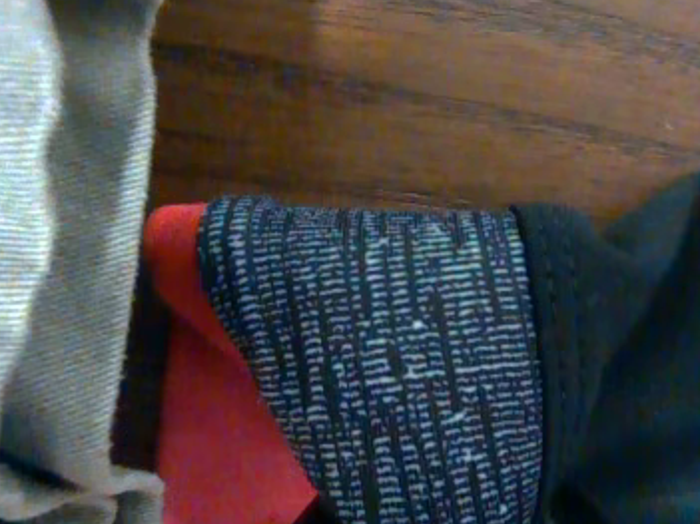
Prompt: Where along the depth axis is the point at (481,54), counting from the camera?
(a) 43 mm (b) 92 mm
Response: (b)

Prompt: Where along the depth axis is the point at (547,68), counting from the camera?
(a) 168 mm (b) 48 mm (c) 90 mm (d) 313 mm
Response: (c)

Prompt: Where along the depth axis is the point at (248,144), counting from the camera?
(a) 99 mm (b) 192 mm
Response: (a)

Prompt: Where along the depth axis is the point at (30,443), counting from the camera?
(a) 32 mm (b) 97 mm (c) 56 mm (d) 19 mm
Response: (c)

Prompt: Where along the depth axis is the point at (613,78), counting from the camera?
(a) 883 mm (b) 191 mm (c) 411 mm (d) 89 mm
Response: (d)

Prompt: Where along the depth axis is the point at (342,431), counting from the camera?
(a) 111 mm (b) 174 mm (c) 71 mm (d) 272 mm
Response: (c)

